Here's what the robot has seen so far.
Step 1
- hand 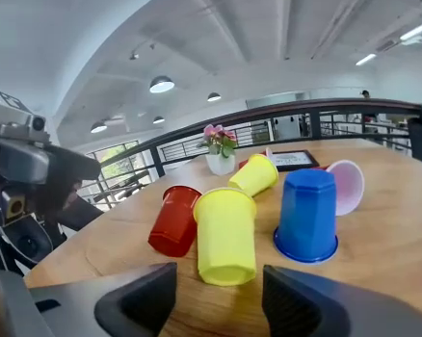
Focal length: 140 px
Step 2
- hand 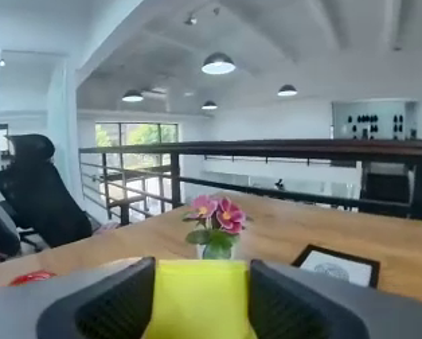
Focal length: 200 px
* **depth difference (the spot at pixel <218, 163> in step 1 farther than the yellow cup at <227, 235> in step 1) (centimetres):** 31.6
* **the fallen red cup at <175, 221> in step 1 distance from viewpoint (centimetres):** 15.9
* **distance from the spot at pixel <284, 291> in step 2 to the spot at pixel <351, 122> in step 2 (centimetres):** 646.4
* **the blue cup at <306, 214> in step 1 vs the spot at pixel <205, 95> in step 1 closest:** blue cup at <306, 214> in step 1
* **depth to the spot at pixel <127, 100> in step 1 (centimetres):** 469.9
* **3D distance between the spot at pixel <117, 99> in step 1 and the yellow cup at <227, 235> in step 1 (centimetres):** 574.4
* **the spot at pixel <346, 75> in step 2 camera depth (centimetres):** 438.4
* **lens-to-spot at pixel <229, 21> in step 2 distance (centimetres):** 329.5
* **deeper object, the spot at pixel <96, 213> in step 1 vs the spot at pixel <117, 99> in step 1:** spot at pixel <117, 99> in step 1
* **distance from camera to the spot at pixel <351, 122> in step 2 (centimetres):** 502.4
